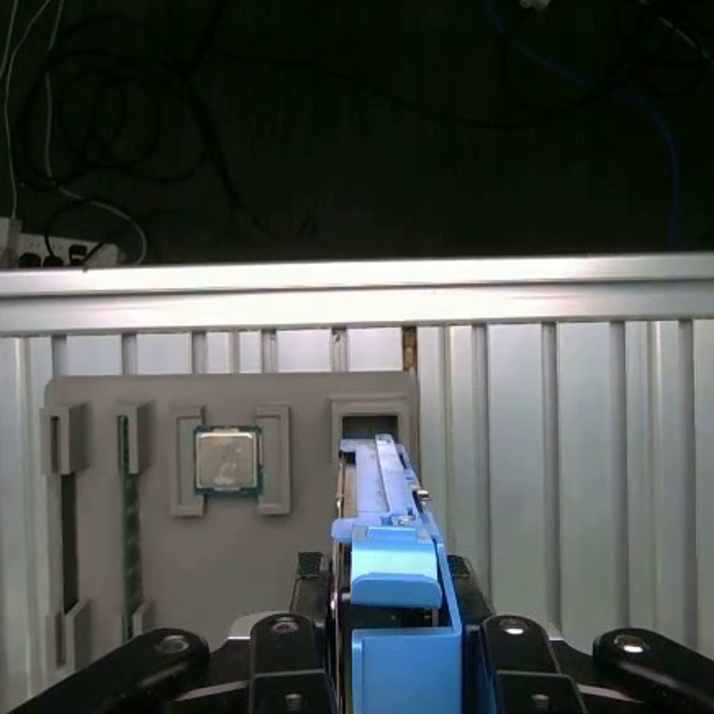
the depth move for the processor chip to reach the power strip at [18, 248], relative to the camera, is farther
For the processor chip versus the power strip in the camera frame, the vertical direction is down.
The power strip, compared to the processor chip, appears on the left side in the image.
